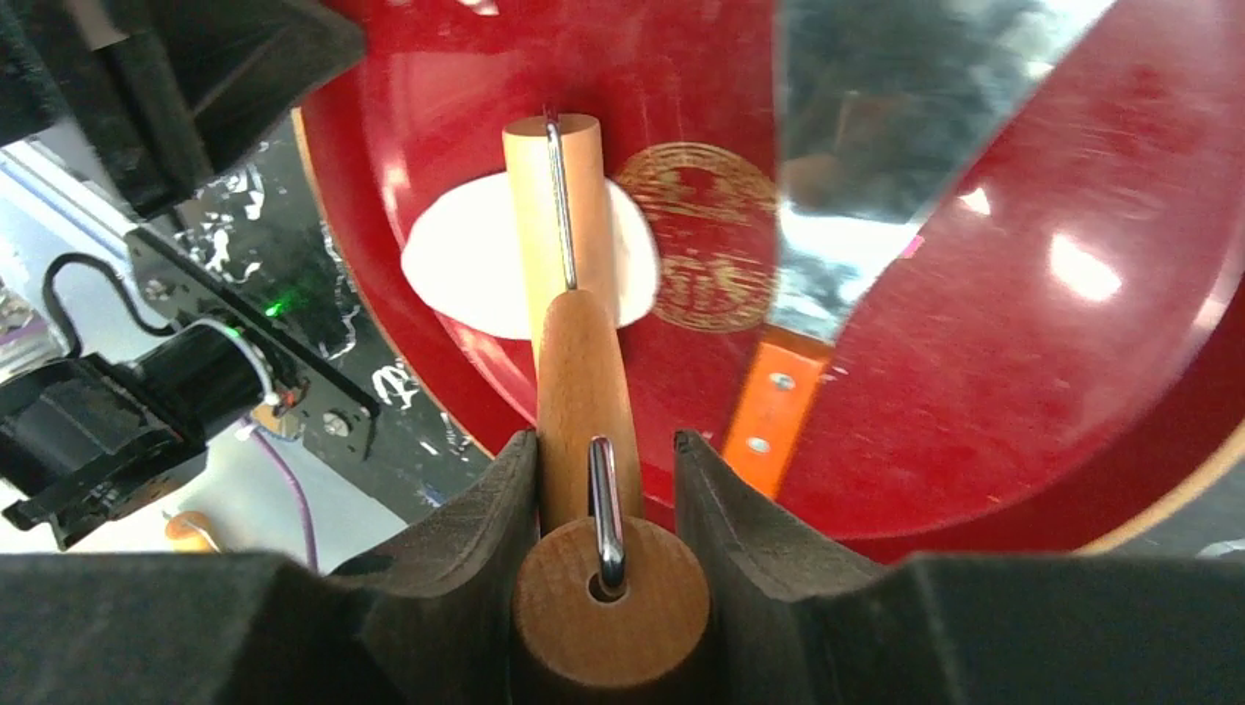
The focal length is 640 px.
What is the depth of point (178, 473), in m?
0.349
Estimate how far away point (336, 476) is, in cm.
47.7
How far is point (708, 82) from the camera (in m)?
0.185
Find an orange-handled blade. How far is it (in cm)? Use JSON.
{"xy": [793, 359], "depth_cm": 21.3}
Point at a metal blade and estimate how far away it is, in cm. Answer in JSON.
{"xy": [909, 74], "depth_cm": 16.0}
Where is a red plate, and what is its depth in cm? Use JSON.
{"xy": [1031, 397], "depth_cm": 19.4}
